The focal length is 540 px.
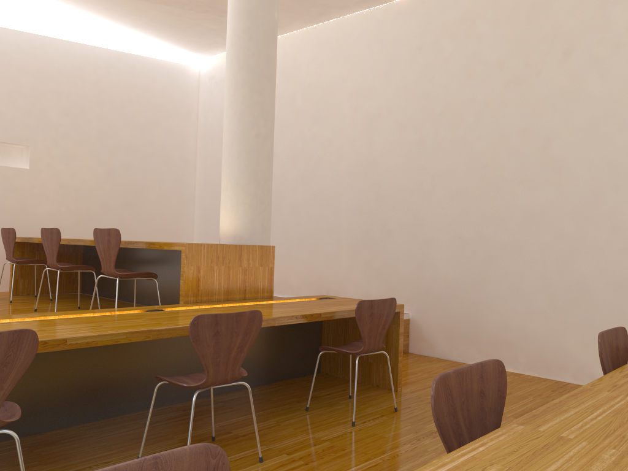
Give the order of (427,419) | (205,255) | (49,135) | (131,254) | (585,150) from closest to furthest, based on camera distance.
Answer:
(427,419) → (205,255) → (585,150) → (131,254) → (49,135)

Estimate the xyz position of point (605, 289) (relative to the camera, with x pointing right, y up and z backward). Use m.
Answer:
(2.18, -0.40, -4.07)

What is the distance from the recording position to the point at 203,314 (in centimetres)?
224

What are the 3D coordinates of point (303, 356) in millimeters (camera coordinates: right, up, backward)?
(-77, -913, -4118)

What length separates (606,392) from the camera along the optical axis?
60.8 inches

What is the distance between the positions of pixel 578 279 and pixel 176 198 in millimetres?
5255

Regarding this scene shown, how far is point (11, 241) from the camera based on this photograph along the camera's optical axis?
508 centimetres

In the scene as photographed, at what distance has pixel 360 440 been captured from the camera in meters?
2.79

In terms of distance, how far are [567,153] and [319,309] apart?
2448 mm

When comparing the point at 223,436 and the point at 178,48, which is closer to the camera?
the point at 223,436

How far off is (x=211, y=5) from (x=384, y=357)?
425 cm

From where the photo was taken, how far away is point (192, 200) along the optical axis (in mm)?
7748

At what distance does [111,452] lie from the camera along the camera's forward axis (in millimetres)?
2533

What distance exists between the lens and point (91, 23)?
6.62 m

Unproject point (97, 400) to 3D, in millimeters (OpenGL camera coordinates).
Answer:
(-1178, -895, -2955)

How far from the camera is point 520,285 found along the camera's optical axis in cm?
451

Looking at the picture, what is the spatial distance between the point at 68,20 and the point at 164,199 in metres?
2.44

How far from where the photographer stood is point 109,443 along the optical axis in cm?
264

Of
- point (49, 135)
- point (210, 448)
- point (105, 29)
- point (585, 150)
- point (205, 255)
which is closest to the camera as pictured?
point (210, 448)

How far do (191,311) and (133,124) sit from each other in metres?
4.77

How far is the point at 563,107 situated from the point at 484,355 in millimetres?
2146

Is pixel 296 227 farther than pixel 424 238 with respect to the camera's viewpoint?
Yes
